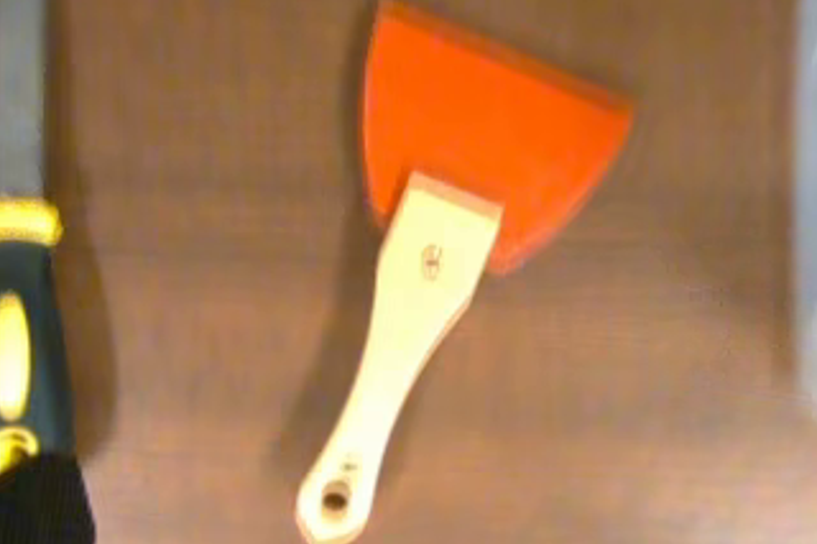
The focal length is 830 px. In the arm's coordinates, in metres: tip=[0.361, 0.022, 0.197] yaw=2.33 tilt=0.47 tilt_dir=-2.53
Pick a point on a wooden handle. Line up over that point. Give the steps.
Wooden handle: pixel (442, 231)
Where the gripper would land: (443, 303)
Error right in the image ≈ 0.000 m
Error up in the image ≈ 0.025 m
Image right, in the arm's axes = (cos(yaw), sin(yaw)) = (cos(2.33), sin(2.33)) = (-0.688, 0.725)
Image up, in the arm's axes = (-sin(yaw), cos(yaw)) = (-0.725, -0.688)
Move = error right · image right + error up · image up = 0.000 · (-0.688, 0.725) + 0.025 · (-0.725, -0.688) = (-0.018, -0.017) m
Target = tip + move = (0.361, 0.022) + (-0.018, -0.017) = (0.343, 0.005) m
Distance to move = √((-0.018)² + (-0.017)²) = 0.025 m
Lined up already (within 0.02 m)? 0.025 ≥ 0.02, so no
